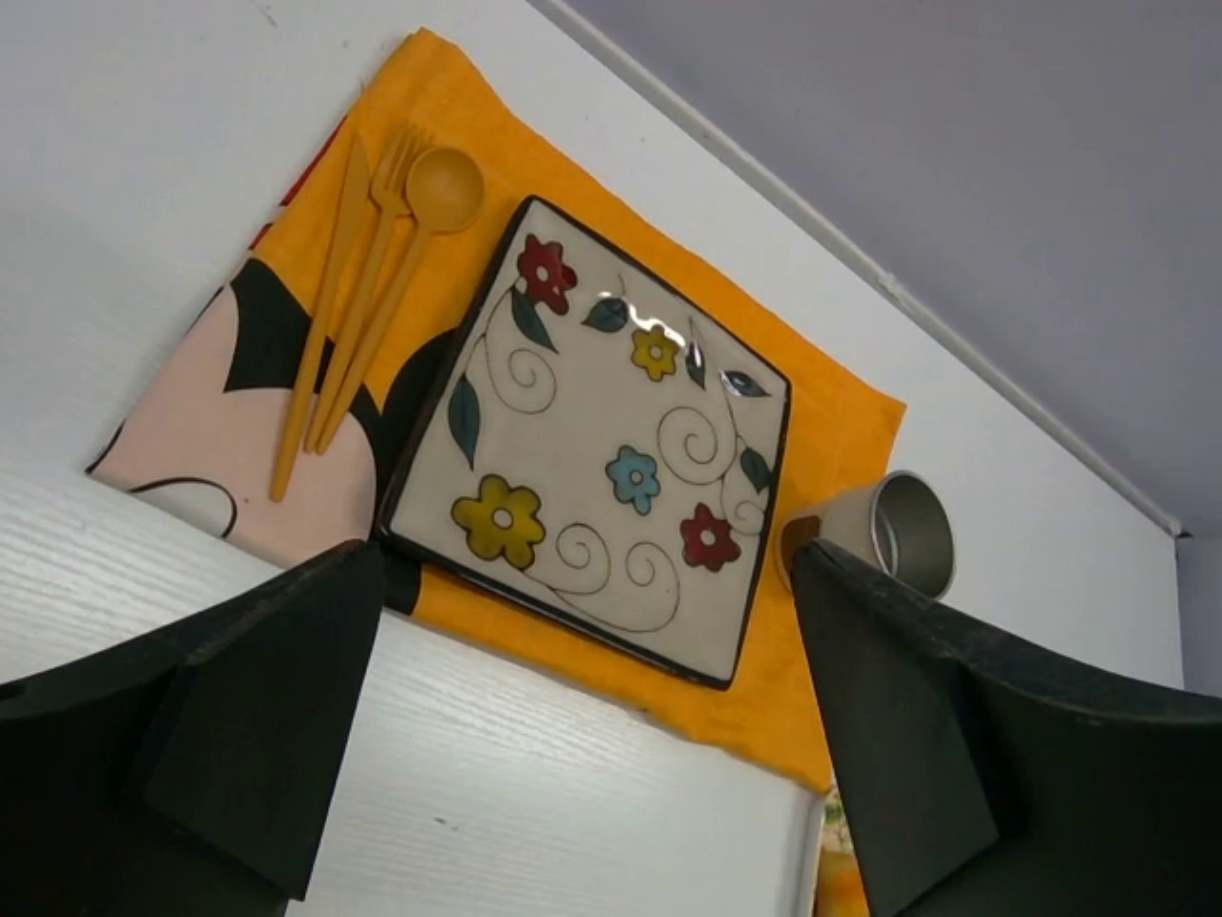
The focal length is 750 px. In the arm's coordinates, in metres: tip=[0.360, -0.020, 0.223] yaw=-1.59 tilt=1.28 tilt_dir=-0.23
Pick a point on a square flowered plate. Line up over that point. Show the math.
Square flowered plate: at (587, 472)
Spot straight below the gripper: (330, 642)
Gap right in the image ≈ 0.117 m
Gap up in the image ≈ 0.091 m
Image right, in the arm's axes = (cos(yaw), sin(yaw)) = (cos(-1.59), sin(-1.59)) = (-0.019, -1.000)
Image up, in the arm's axes = (-sin(yaw), cos(yaw)) = (1.000, -0.019)
Move = gap right × image right + gap up × image up = 0.117 × (-0.019, -1.000) + 0.091 × (1.000, -0.019) = (0.089, -0.119) m
New position = tip + move = (0.360, -0.020) + (0.089, -0.119) = (0.449, -0.139) m
Distance to move = √(0.089² + (-0.119)²) = 0.149 m
Already lined up (within 0.02 m)? 0.149 ≥ 0.02, so no
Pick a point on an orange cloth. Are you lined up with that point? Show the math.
Orange cloth: at (842, 428)
Spot straight below the gripper: (330, 642)
Gap right in the image ≈ 0.329 m
Gap up in the image ≈ 0.160 m
Image right, in the arm's axes = (cos(yaw), sin(yaw)) = (cos(-1.59), sin(-1.59)) = (-0.019, -1.000)
Image up, in the arm's axes = (-sin(yaw), cos(yaw)) = (1.000, -0.019)
Move = gap right × image right + gap up × image up = 0.329 × (-0.019, -1.000) + 0.160 × (1.000, -0.019) = (0.154, -0.332) m
New position = tip + move = (0.360, -0.020) + (0.154, -0.332) = (0.514, -0.352) m
Distance to move = √(0.154² + (-0.332)²) = 0.366 m
Lined up (within 0.02 m)? 0.366 ≥ 0.02, so no
